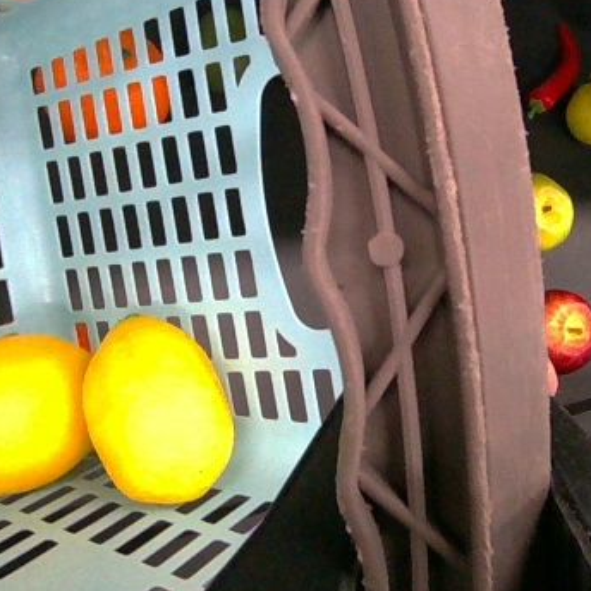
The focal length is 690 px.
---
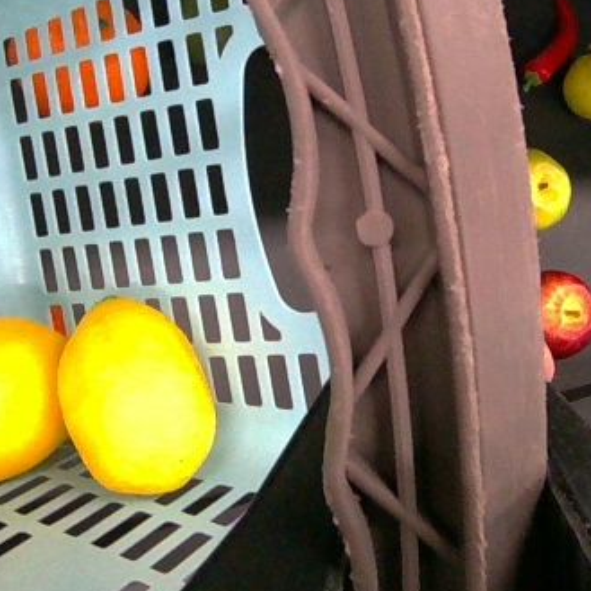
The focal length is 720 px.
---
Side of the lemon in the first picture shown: left.
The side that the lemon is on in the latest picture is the left.
